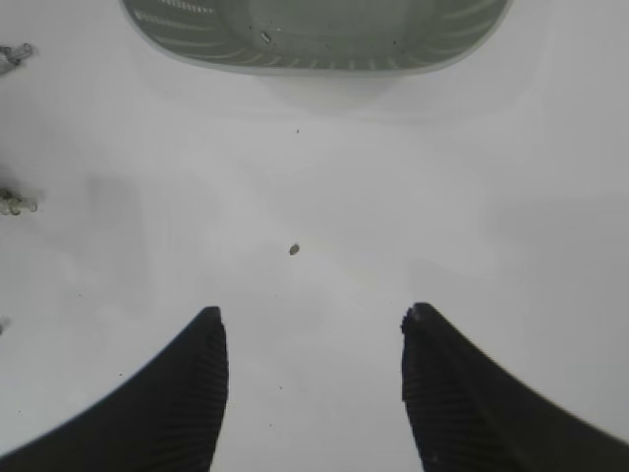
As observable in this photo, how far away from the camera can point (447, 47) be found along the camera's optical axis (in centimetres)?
20.9

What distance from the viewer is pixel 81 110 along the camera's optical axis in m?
0.288

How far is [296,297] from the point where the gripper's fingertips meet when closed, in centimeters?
17.9

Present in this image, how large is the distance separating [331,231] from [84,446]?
22.8 centimetres

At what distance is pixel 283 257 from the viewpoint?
0.965 ft

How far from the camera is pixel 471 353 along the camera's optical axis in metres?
0.092

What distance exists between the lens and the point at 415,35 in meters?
0.260

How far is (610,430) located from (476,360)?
0.276 metres

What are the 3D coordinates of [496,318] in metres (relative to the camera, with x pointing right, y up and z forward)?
(0.108, -0.060, 0.289)

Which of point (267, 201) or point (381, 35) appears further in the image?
point (267, 201)

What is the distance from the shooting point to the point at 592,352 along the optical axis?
28.8 centimetres

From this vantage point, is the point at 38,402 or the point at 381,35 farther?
the point at 38,402

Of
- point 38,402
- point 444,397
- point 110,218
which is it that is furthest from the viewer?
point 38,402

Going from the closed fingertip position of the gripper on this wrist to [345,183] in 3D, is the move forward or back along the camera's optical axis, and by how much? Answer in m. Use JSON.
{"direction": "forward", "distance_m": 0.161}

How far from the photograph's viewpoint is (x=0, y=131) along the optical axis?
11.61 inches

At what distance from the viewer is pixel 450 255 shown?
0.284m

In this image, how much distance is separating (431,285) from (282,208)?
101 mm

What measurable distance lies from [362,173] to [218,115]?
0.090 meters

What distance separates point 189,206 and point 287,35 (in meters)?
0.115

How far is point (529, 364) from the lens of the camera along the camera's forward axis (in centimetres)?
29.3

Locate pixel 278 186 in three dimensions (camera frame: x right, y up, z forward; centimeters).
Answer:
(-2.2, 1.9, 28.6)

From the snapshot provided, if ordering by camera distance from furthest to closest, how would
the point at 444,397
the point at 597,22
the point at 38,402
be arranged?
the point at 38,402 → the point at 597,22 → the point at 444,397

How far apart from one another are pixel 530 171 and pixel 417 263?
8.1 cm

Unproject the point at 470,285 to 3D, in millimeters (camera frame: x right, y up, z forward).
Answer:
(91, -40, 287)

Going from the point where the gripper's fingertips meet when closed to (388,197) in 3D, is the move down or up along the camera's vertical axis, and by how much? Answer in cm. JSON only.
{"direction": "up", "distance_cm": 3.7}

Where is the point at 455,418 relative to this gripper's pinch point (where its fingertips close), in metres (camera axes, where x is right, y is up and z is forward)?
(0.025, -0.009, -0.038)

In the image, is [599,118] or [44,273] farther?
[44,273]
